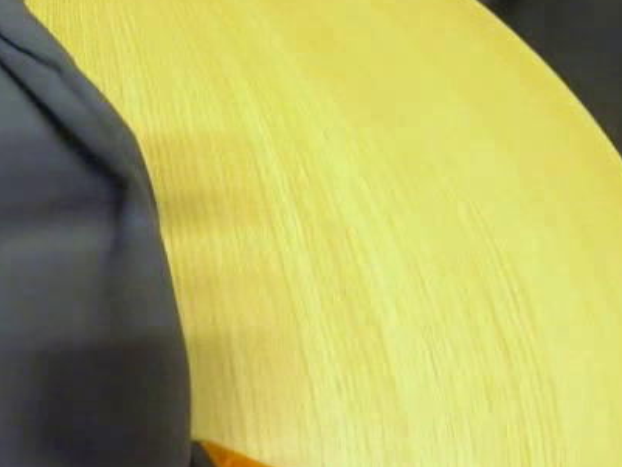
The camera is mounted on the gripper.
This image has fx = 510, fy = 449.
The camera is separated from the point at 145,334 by 15.0 cm.
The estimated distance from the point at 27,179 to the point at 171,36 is 14.6 cm.
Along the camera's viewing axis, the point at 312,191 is 21.8 cm out.
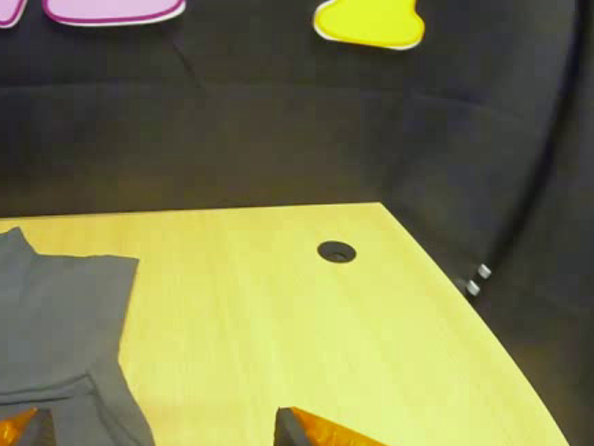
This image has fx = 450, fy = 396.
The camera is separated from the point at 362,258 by 59.9 cm.
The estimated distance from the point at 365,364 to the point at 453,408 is 10.6 cm.
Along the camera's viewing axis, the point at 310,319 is 47.2 cm out.
